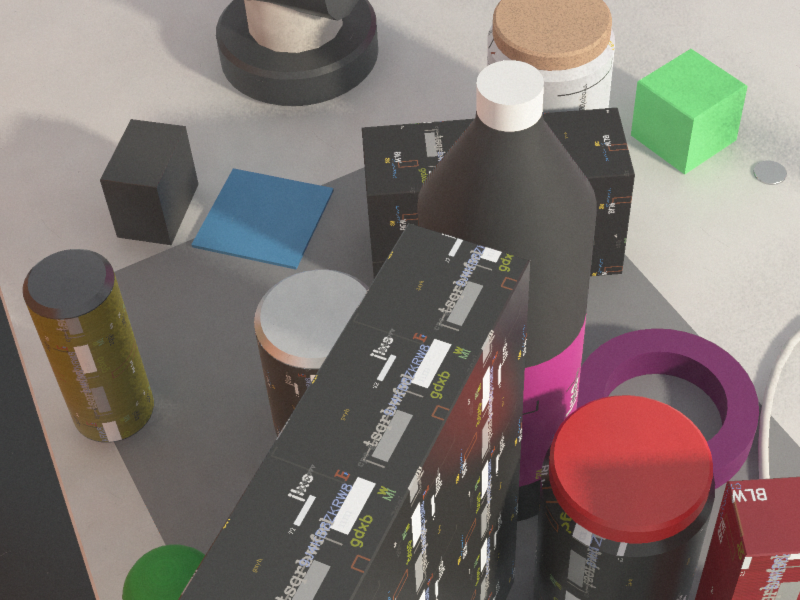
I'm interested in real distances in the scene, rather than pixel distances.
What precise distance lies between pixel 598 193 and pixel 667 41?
277mm

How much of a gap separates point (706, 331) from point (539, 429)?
0.209 m

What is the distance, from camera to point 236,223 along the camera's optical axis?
976mm

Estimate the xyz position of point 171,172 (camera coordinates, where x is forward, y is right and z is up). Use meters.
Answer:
(0.947, -0.161, 0.090)

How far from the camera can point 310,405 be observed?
0.524m

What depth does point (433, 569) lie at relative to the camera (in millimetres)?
576

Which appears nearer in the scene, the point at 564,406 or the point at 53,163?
the point at 564,406

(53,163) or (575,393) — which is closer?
(575,393)

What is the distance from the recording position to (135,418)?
0.851 m

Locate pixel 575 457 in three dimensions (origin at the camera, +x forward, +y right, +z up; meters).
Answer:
(0.670, 0.087, -0.078)

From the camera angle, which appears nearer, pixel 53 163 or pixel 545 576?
pixel 545 576

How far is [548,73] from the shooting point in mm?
897

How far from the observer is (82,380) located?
80.5cm

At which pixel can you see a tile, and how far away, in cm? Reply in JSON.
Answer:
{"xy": [263, 218], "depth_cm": 97.8}

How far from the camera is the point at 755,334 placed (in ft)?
2.941

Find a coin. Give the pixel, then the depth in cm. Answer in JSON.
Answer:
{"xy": [770, 172], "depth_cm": 98.9}

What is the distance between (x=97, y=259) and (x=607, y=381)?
1.058 ft

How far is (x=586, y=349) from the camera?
0.893m

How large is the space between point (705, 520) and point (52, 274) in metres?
0.389
